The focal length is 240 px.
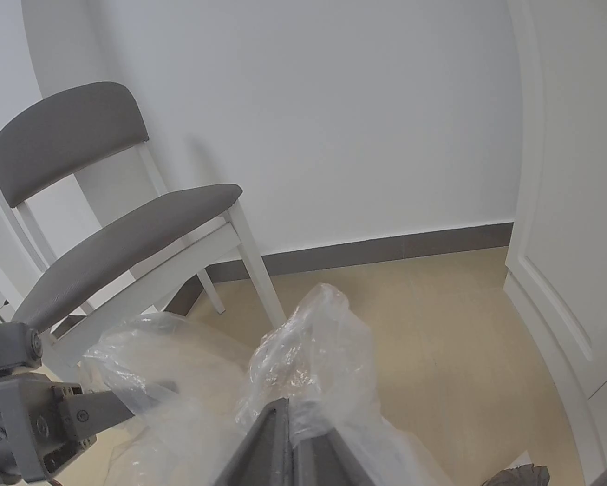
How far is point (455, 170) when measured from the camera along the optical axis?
64.2cm

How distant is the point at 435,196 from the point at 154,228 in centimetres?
73.7

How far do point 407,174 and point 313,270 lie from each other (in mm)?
451

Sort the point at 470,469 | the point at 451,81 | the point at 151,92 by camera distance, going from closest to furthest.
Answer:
the point at 470,469
the point at 451,81
the point at 151,92

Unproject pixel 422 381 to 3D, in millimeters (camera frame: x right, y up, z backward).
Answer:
(257, -283, -425)

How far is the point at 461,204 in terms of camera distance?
27.01 inches

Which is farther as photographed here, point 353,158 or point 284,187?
point 284,187

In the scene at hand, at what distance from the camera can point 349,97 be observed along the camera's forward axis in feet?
1.953

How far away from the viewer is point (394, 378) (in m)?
0.450

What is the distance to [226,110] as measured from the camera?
0.642 m

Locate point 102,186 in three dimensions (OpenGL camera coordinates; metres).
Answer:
(-0.580, 0.186, -0.564)

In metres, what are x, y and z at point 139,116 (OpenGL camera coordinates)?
(-0.405, 0.333, -0.500)

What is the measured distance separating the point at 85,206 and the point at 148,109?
0.369 metres

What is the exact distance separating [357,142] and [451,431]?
71.3cm

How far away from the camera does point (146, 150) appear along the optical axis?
1.793 feet

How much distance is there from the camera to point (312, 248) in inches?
32.87

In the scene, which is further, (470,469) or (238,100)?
(238,100)

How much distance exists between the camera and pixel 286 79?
23.18 inches

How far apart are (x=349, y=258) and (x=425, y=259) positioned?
0.266 meters

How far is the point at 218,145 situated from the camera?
69.8cm

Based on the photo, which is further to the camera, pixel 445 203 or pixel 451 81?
pixel 445 203

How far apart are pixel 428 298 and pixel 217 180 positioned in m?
0.740

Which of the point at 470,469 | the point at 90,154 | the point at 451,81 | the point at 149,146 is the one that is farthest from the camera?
the point at 149,146
